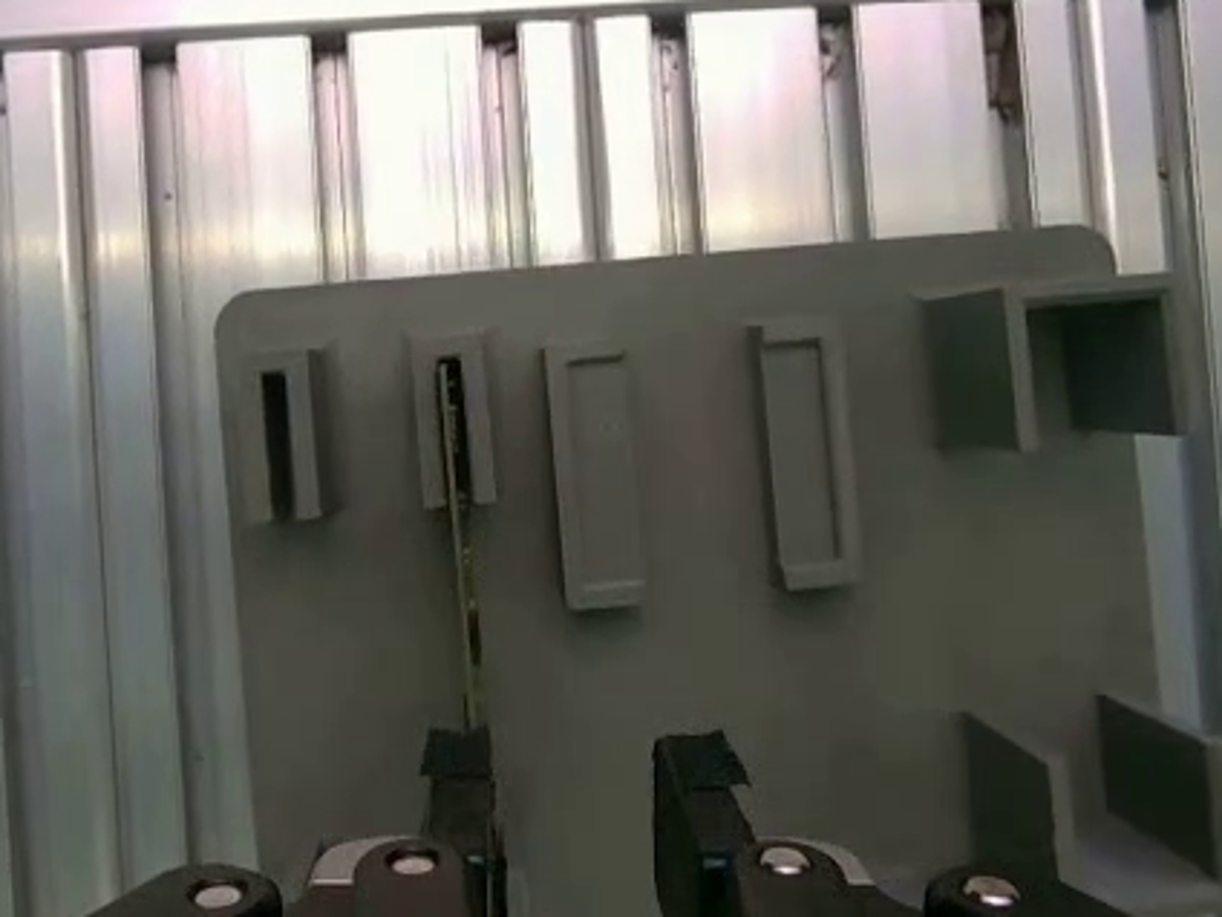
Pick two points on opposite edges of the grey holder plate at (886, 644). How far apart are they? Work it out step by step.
Physical size ≈ 20.5 cm
Edge pixels: (246, 670), (1145, 597)
Apparent size = √((1145 − 246)² + (670 − 597)²) = 902 px
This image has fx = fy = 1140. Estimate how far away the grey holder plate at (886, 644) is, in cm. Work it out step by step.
Distance = focal length × physical size / apparent size = 1140 × 20.5 / 902 = 25.9 cm
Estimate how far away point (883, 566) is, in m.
0.257
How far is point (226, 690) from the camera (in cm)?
26.2
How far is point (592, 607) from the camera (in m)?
0.254
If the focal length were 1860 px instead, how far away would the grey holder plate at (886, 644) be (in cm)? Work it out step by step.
Distance = focal length × physical size / apparent size = 1860 × 20.5 / 902 = 42.3 cm
